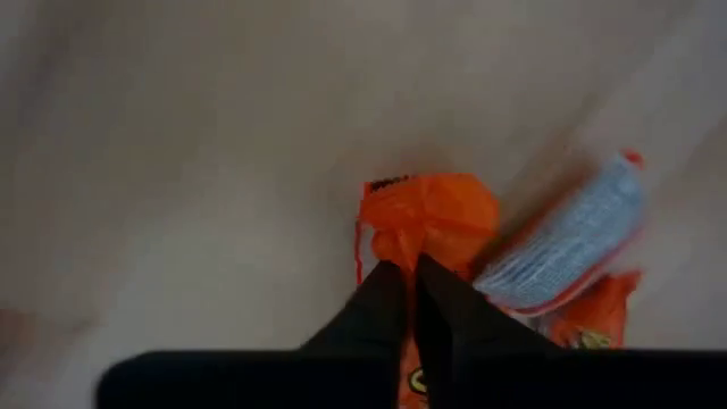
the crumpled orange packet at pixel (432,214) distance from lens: 0.104 m.
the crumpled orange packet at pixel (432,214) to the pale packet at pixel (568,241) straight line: 0.052 m.
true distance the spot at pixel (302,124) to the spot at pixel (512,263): 0.082 m.
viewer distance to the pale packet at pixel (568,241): 0.121 m.
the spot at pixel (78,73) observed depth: 0.092 m.
